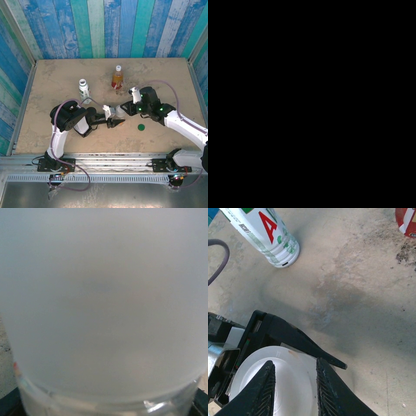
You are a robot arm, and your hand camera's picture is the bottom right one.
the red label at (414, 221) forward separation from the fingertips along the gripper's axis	17 cm.
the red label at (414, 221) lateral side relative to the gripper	Right.
